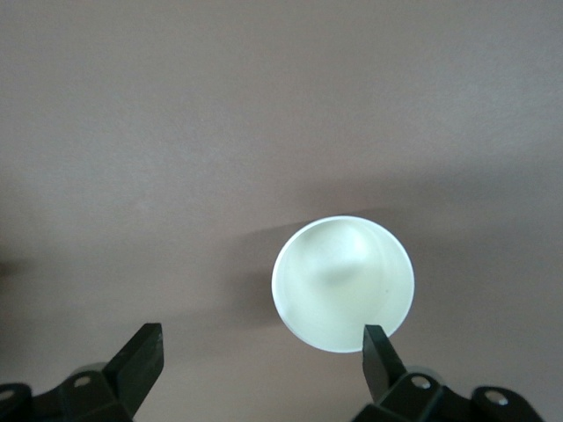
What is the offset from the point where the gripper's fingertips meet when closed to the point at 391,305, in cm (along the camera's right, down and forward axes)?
(7.6, -0.7, 4.4)

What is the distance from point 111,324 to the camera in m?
0.276

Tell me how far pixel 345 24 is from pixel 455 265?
201mm

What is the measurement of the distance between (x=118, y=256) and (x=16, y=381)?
0.141 meters

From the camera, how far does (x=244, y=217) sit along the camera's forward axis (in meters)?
0.264

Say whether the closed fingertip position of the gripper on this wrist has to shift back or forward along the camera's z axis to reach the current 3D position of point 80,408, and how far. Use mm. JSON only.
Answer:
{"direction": "back", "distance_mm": 74}

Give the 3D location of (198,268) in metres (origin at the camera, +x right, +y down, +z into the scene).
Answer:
(-0.068, 0.042, 0.269)

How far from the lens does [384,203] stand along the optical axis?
0.261m

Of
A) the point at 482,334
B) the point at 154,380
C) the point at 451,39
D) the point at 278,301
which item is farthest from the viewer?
the point at 482,334

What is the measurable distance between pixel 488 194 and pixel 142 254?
0.273 metres

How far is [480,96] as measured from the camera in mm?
251

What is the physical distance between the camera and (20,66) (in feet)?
0.840

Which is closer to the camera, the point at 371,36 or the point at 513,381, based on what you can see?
the point at 371,36

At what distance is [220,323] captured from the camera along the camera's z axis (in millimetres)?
274

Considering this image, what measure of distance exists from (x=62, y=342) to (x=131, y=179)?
0.148 m

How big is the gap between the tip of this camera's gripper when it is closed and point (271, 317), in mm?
110

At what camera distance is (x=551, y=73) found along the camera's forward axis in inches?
9.80

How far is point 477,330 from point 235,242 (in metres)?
0.205

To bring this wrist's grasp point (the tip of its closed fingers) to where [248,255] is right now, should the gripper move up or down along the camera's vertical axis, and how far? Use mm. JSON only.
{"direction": "up", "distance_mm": 31}

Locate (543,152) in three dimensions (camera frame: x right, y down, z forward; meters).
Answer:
(0.195, -0.047, 0.255)

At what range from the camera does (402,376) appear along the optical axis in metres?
0.112

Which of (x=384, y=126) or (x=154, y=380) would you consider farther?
(x=384, y=126)

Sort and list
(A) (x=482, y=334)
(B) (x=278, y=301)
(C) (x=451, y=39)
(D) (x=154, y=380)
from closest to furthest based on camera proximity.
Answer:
(D) (x=154, y=380) → (B) (x=278, y=301) → (C) (x=451, y=39) → (A) (x=482, y=334)

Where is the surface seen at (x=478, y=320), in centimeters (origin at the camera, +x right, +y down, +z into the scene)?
(15.4, 8.4, 26.9)

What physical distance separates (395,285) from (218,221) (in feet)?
0.450

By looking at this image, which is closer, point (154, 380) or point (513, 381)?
point (154, 380)

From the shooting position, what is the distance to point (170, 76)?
10.01 inches
